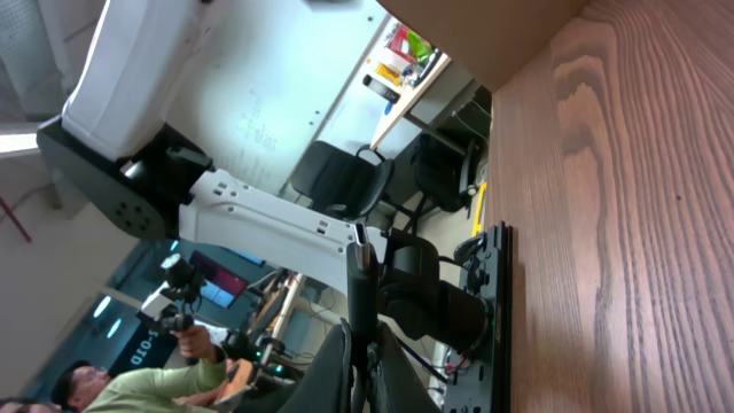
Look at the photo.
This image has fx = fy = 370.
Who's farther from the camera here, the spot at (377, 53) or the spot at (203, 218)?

The spot at (377, 53)

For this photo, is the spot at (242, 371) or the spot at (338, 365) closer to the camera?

The spot at (338, 365)

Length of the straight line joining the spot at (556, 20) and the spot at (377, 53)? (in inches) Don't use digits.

Seventy-one inches

